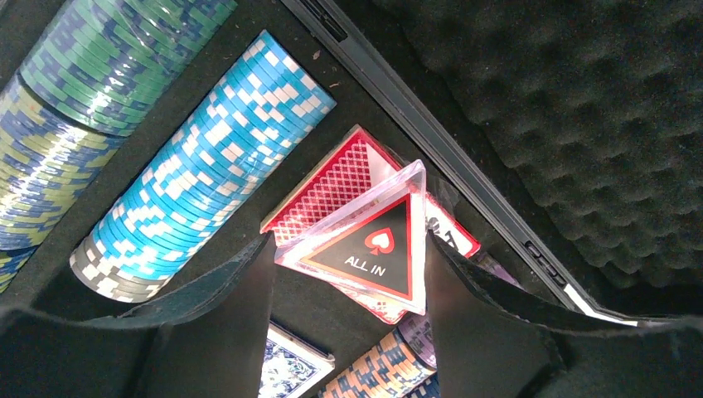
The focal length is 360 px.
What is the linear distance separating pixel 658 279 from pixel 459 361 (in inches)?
7.66

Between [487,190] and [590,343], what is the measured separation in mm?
137

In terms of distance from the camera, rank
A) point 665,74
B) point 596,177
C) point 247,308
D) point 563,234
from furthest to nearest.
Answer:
point 563,234, point 596,177, point 665,74, point 247,308

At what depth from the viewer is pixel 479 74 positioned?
148mm

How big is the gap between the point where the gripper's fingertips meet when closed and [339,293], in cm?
5.5

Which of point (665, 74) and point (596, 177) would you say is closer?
point (665, 74)

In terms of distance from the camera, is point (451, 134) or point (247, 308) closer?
point (247, 308)

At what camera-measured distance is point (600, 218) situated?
192 mm

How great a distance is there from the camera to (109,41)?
117mm

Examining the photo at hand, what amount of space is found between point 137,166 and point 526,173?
0.596 ft

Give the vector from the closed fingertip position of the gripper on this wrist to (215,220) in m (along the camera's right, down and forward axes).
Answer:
(-0.057, -0.008, 0.001)

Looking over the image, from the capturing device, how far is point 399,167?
158mm

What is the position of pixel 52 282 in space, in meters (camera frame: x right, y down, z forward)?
(-0.141, 0.039, 0.165)

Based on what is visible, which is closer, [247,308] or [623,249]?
[247,308]

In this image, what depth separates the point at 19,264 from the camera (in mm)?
156

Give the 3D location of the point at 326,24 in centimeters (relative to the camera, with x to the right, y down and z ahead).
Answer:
(-1.1, -6.6, 13.4)

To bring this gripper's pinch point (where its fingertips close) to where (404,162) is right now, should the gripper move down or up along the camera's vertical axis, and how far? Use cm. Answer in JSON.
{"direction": "up", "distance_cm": 3.3}

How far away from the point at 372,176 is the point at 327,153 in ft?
0.074

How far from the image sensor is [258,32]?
0.442ft

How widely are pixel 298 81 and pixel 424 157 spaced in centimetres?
6.9

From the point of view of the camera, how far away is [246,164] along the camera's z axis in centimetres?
13.8

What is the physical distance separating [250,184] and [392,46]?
0.080 m

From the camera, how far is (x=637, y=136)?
15.1 centimetres

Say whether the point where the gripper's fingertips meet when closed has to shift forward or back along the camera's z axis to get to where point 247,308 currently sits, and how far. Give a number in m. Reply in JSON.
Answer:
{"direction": "back", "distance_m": 0.058}

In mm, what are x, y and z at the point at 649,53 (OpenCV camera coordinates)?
(107, -53, 128)

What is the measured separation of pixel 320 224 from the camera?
14.1 cm

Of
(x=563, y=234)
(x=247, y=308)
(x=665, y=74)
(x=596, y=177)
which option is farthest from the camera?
(x=563, y=234)
